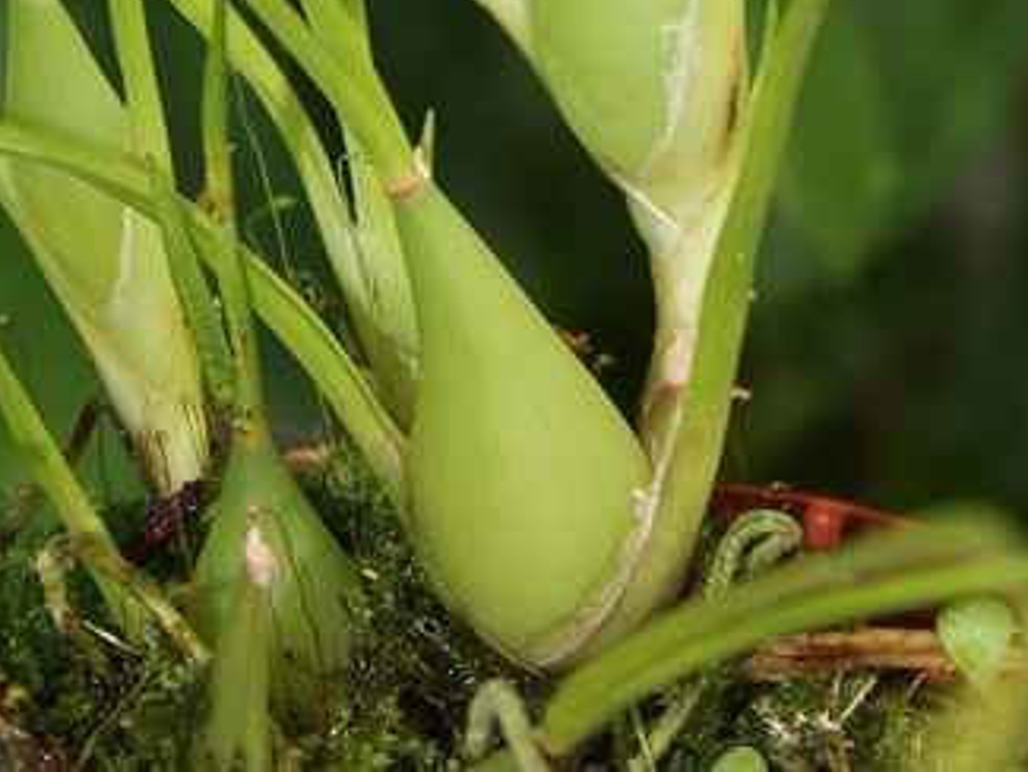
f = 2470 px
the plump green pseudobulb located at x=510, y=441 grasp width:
0.013m.
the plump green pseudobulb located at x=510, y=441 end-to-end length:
0.028m.
